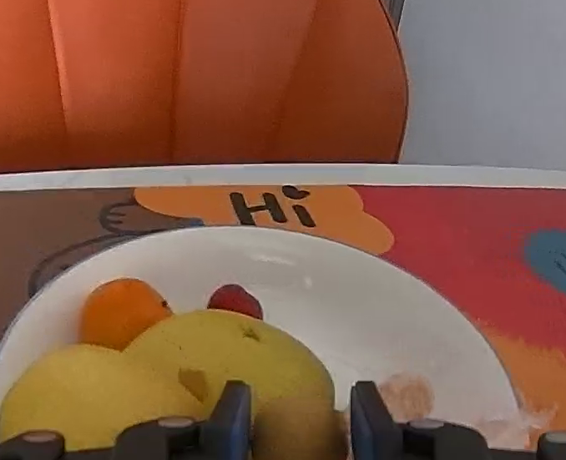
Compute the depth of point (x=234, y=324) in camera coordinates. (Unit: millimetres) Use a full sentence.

The distance from the camera to point (x=234, y=324) is 212 mm.

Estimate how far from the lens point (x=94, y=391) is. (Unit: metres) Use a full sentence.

From the lens, point (x=94, y=391) is about 0.148 m away.

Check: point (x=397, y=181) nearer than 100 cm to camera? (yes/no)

Yes.

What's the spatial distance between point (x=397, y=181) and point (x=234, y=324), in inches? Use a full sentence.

distance from point (x=397, y=181) to point (x=234, y=324) is roughly 11.0 in

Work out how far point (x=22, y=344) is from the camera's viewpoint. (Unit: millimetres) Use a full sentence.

Point (x=22, y=344) has a depth from the camera of 224 mm.

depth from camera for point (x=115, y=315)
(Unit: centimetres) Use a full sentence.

The distance from the camera to point (x=115, y=315) is 23.9 cm.

